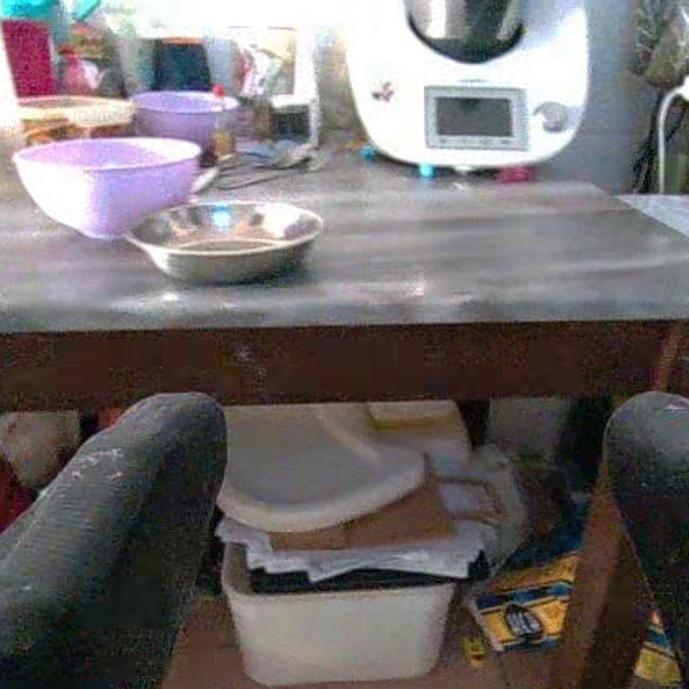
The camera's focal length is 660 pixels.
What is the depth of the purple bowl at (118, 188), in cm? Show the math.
Actual size ≈ 12.6 cm
Opposite edges: (25, 188), (190, 188)
Size in the image = 190 − 25 = 165 px
Depth = focal length × actual size ÷ size in the image = 660 × 12.6 ÷ 165 = 50.4 cm
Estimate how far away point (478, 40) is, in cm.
79.5
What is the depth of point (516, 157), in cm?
78.1
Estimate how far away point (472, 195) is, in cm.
72.3
